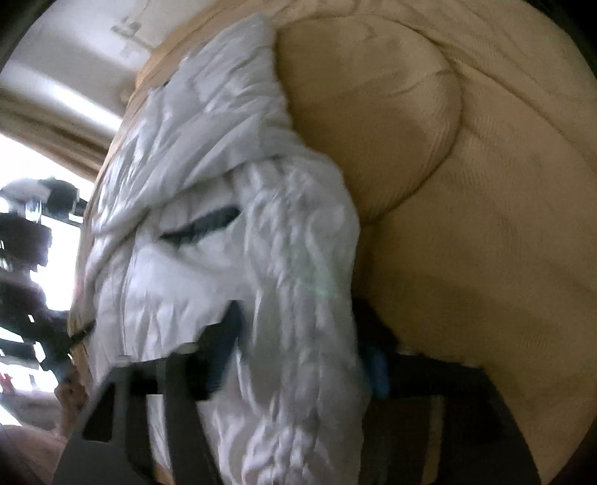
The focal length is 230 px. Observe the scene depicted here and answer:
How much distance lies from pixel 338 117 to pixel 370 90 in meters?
0.03

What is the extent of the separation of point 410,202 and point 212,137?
0.12m

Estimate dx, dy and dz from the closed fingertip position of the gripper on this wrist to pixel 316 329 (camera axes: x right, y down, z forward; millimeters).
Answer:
(7, -6, -46)

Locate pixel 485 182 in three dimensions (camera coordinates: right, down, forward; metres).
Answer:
(0.101, -0.035, 0.087)

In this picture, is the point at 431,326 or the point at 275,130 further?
the point at 275,130

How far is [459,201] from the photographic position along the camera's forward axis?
0.09 metres

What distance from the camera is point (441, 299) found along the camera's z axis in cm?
9.0

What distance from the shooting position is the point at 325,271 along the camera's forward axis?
0.09 m

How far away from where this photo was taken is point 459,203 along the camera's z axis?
93 millimetres

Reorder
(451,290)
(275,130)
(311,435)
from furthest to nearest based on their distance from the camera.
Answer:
(275,130), (451,290), (311,435)

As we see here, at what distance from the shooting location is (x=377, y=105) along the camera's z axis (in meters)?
0.12

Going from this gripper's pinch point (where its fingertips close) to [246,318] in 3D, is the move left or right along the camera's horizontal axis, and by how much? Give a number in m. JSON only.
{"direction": "left", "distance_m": 0.022}

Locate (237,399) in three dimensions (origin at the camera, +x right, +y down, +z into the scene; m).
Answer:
(-0.027, 0.072, 0.089)

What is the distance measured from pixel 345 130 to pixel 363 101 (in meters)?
0.03

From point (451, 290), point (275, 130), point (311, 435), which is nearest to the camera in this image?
point (311, 435)

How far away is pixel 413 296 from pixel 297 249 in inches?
2.35

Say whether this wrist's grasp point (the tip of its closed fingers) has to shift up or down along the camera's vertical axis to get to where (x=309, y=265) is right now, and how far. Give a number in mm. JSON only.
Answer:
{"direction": "up", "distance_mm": 30}

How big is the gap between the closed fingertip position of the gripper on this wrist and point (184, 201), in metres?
0.10

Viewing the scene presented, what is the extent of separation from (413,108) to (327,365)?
0.15 meters

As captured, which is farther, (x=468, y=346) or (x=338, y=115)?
(x=338, y=115)

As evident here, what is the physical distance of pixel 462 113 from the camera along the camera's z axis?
0.316ft

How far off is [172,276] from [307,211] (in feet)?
0.30

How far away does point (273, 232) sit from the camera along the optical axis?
0.10 metres

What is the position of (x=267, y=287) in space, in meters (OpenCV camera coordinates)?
(-0.012, 0.016, 0.094)

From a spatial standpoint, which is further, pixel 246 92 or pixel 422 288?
pixel 246 92

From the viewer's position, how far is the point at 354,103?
13.4 cm

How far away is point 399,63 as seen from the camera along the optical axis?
4.75 inches
